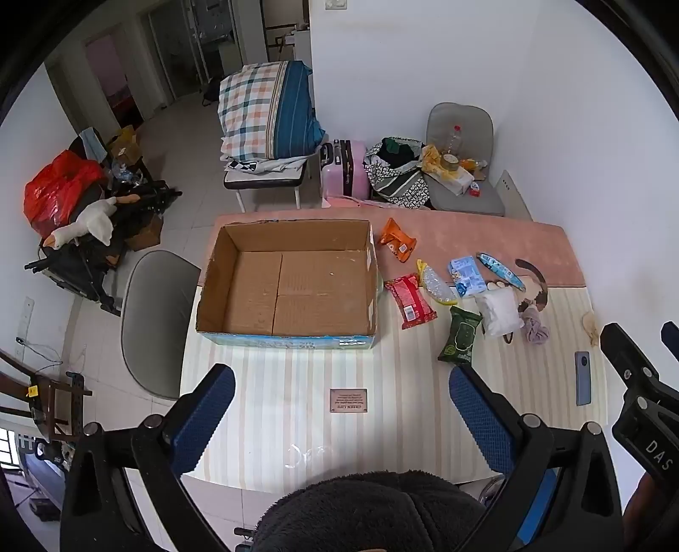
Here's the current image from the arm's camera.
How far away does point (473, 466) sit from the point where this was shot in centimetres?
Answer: 39.2 cm
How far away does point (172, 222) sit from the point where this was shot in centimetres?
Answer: 164.5 cm
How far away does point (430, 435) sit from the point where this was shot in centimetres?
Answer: 43.2 cm
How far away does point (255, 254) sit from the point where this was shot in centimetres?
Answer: 59.9 cm
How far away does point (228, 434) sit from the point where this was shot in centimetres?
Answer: 43.7 cm
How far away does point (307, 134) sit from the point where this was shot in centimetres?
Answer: 105.4 cm
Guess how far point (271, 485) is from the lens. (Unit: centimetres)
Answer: 39.3 cm
